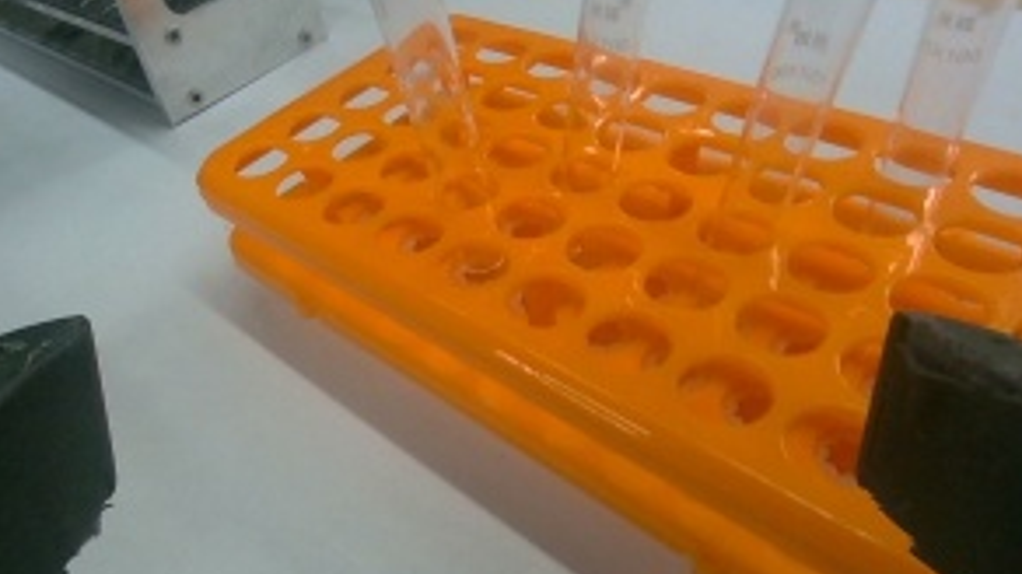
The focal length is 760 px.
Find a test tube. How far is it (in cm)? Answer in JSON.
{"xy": [922, 148], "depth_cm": 18.0}
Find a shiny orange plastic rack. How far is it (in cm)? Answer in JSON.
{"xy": [649, 330], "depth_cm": 16.5}
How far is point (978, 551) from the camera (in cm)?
7.3
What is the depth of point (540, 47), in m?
0.259
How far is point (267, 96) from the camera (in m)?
0.371
